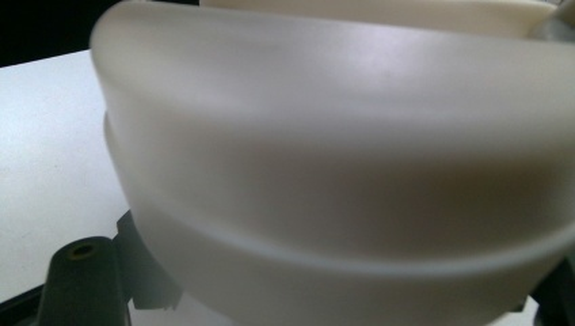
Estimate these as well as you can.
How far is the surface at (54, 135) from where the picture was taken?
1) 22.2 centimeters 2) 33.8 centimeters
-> 1
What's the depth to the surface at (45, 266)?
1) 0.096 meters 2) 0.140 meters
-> 2
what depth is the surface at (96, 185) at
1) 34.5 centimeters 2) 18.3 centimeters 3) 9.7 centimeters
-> 2
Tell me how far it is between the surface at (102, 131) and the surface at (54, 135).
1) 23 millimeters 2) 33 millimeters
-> 2
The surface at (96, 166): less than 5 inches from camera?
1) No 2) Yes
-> 1
